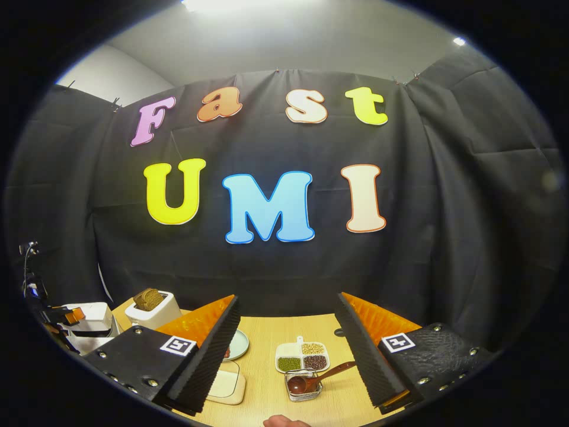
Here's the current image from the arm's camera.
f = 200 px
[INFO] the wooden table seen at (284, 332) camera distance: 22.2 inches
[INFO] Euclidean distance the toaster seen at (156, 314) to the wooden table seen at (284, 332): 17.7 inches
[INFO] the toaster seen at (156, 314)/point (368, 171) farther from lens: Point (368, 171)
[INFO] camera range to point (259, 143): 29.0 inches
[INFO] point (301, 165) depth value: 29.1 inches
